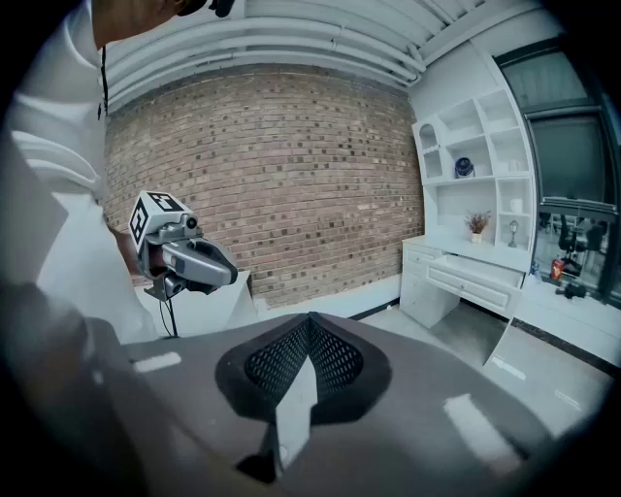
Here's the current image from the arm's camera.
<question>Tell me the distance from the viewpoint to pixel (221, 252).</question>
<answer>19.0 centimetres</answer>
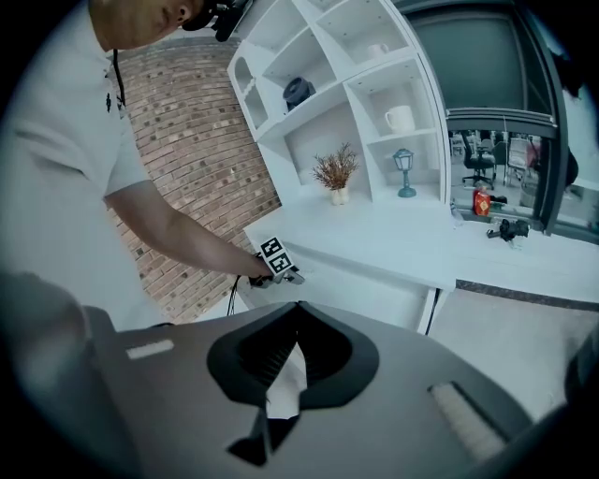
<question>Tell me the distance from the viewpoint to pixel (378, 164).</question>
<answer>55.0 centimetres</answer>
